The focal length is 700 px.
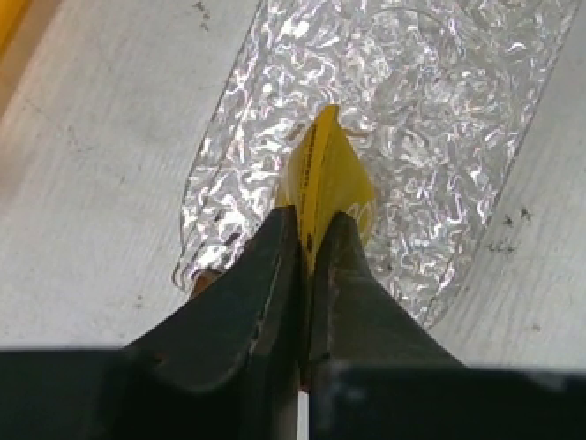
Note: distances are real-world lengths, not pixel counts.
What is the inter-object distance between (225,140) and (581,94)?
0.14 metres

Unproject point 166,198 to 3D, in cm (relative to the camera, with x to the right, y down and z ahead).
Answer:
(-5.1, -0.9, 28.5)

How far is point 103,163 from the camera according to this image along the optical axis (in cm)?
28.6

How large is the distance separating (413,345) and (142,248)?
0.22 m

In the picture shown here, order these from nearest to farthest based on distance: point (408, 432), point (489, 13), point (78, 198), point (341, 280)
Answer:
point (408, 432)
point (341, 280)
point (489, 13)
point (78, 198)

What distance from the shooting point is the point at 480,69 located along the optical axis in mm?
267

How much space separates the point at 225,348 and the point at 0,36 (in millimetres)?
221

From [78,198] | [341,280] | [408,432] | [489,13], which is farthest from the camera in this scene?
[78,198]

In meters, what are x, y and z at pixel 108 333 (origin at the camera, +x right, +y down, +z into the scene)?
(-0.075, 0.045, 0.294)

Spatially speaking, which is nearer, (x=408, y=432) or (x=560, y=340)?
(x=408, y=432)

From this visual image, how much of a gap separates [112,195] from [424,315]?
0.14m

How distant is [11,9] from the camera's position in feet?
0.84

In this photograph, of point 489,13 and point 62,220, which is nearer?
point 489,13

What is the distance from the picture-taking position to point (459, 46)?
266 mm

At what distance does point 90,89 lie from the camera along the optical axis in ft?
0.93

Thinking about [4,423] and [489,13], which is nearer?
[4,423]

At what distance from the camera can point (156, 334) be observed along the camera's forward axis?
3.41 inches

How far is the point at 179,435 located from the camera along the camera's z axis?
4.8cm

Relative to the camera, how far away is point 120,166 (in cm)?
28.5

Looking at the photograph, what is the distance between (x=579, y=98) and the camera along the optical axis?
26.8 cm

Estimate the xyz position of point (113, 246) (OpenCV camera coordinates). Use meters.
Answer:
(-0.072, 0.010, 0.289)

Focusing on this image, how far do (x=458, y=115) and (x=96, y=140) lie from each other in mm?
146

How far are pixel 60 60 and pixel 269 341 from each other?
0.765 ft
